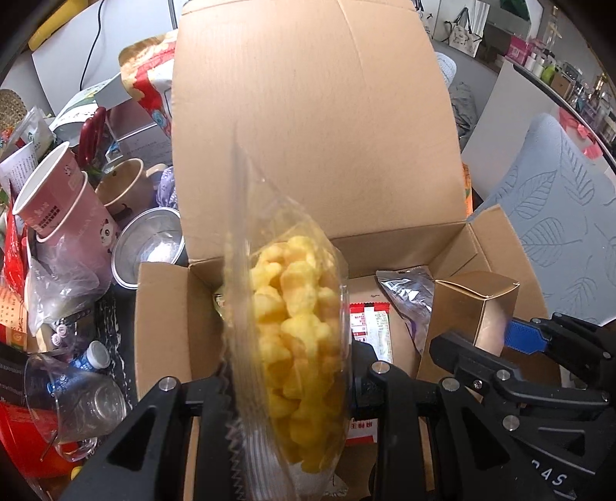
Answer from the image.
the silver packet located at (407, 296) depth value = 19.9 centimeters
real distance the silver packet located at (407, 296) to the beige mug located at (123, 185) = 36.8 centimeters
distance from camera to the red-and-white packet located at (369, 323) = 20.5 centimeters
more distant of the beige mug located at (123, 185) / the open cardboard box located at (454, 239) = the beige mug
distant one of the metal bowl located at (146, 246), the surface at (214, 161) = the metal bowl located at (146, 246)
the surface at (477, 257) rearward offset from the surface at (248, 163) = 3.1 centimeters
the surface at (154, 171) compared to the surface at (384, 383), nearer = the surface at (384, 383)
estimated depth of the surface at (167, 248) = 24.0 centimeters
